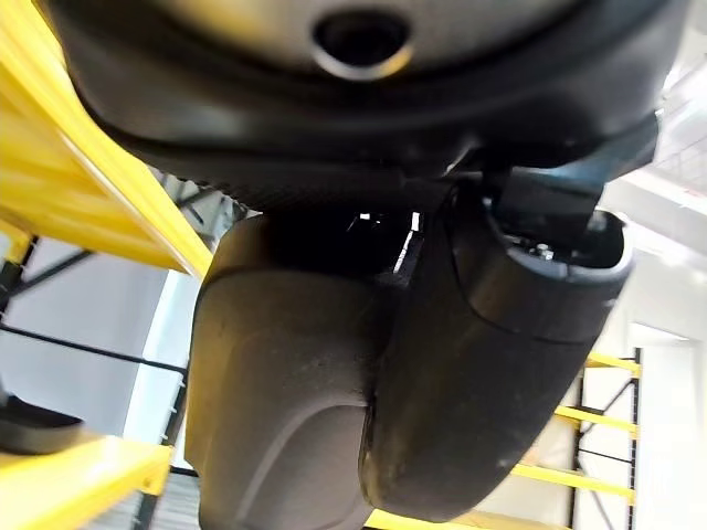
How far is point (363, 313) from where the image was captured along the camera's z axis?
10.3cm

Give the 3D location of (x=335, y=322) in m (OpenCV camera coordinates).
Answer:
(-0.011, 0.014, 0.104)

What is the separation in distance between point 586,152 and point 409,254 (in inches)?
1.99

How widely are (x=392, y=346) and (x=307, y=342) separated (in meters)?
0.03

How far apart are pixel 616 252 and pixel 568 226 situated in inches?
0.55

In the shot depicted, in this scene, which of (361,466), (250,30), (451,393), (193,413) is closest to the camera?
(250,30)

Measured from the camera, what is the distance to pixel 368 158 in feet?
0.20

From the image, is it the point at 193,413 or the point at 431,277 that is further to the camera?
the point at 193,413

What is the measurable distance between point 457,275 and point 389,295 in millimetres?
35

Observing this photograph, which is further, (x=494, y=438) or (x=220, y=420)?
(x=220, y=420)

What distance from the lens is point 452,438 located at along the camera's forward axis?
3.23 inches

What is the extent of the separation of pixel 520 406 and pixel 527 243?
0.123 feet

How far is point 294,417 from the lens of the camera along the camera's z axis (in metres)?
0.11

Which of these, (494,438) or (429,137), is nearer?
(429,137)

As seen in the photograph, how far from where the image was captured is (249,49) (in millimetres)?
51

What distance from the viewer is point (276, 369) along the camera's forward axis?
10.5 centimetres

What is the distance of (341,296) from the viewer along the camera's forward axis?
0.340 ft

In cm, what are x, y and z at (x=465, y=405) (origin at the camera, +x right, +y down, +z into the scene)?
(2.2, 2.9, 7.6)

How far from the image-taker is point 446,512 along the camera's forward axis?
0.340 feet

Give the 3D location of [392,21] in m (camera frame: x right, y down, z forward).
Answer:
(0.003, -0.035, 0.046)

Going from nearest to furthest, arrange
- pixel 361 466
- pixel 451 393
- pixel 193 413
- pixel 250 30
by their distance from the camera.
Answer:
pixel 250 30
pixel 451 393
pixel 361 466
pixel 193 413

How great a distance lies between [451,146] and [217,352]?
0.10 metres

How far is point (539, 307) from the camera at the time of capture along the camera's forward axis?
6.3cm
